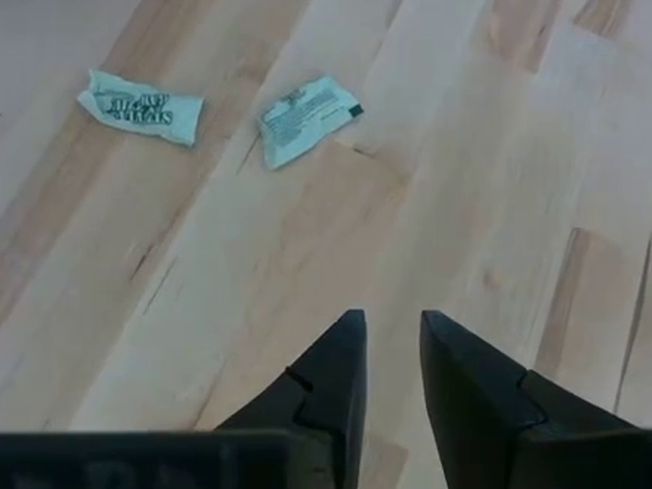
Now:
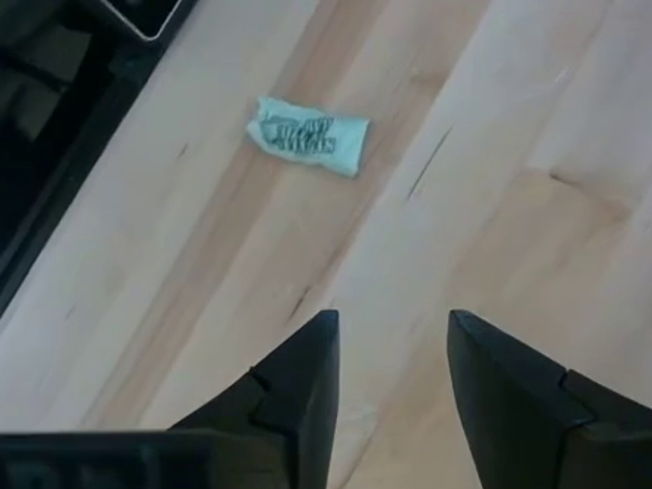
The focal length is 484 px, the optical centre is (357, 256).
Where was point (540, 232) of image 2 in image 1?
[349, 192]
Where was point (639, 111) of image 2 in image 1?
[411, 107]
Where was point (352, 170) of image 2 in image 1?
[189, 141]
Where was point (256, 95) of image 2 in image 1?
[86, 68]
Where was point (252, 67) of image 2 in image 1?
[77, 42]
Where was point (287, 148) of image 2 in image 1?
[123, 118]
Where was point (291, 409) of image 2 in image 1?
on the gripper
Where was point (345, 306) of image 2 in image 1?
[189, 259]
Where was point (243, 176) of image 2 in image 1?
[74, 144]
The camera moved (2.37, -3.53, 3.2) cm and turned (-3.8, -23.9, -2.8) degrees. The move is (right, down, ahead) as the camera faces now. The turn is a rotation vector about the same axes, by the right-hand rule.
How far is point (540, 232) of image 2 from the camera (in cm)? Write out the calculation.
In image 1: (349, 192)
Lens distortion: small
Without the rotation = (349, 192) rotated by (3.8, 23.9, 2.8) degrees = (568, 156)
Disparity in y = 156 - 232 = -76 px
Pixels from centre = 156 - 256 = -100 px
Depth = (focal length * move down - pixels from centre * move ahead) / disparity = (484 * (-3.53) - (-100) * 3.2) / (-76) = (-1708.52 - (-320)) / (-76) = -1388.52 / (-76) = 18.3 cm
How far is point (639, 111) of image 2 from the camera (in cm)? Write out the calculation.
In image 1: (411, 107)
Lens distortion: small
Without the rotation = (411, 107) rotated by (3.8, 23.9, 2.8) degrees = (654, 53)
Disparity in y = 53 - 111 = -58 px
Pixels from centre = 53 - 256 = -203 px
Depth = (focal length * move down - pixels from centre * move ahead) / disparity = (484 * (-3.53) - (-203) * 3.2) / (-58) = (-1708.52 - (-649.6)) / (-58) = -1058.92 / (-58) = 18.3 cm
